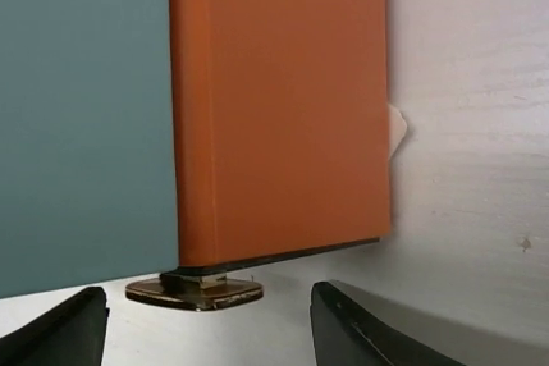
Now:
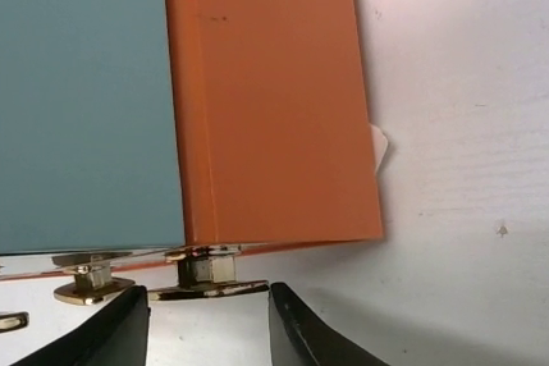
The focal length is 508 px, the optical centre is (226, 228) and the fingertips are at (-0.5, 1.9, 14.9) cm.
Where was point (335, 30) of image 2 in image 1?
out of view
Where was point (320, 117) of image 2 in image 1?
[338, 100]
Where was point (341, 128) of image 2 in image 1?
[358, 113]
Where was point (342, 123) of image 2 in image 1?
[360, 107]
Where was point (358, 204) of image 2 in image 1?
[370, 200]
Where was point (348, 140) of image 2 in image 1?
[364, 125]
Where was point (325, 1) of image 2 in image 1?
out of view
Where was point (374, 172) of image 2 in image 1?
[387, 159]
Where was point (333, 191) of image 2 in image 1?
[345, 189]
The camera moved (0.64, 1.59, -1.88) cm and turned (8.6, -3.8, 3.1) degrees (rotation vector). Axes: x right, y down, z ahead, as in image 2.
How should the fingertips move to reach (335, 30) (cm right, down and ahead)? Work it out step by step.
Same point in image 1: out of view, so can't triangulate
Depth ≈ 14.0 cm
Right of the camera = (x - centre x) * depth / focal length = (335 - 226) * 14.0 / 508 = 3.0 cm
Down from the camera = (y - centre y) * depth / focal length = (30 - 228) * 14.0 / 508 = -5.5 cm
Offset = (right, down, depth) - fingertips = (3.0, -5.5, 14.0) - (-0.5, 1.9, 14.9) = (3.5, -7.4, -0.9) cm
If I closed now, would that point be between the fingertips? no
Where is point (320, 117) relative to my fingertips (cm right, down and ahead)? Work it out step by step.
Same point in image 1: (338, 100)
Lens distortion: small
Corrected for the turn = (338, 100) rotated by (-8.6, 3.8, -3.1) degrees = (365, 171)
Shift in y = 171 - 117 = 54 px
Pixels from centre = 171 - 228 = -57 px
Depth = (focal length * move down - pixels from centre * move ahead) / shift = (508 * 1.59 - (-57) * (-1.88)) / 54 = (807.72 - 107.16) / 54 = 700.56 / 54 = 13.0 cm
Right of the camera = (x - centre x) * depth / focal length = (320 - 226) * 13.0 / 508 = 2.4 cm
Down from the camera = (y - centre y) * depth / focal length = (117 - 228) * 13.0 / 508 = -2.8 cm
Offset = (right, down, depth) - fingertips = (2.4, -2.8, 13.0) - (-0.5, 1.9, 14.9) = (2.9, -4.7, -1.9) cm
If I closed now, would that point be between the fingertips? no
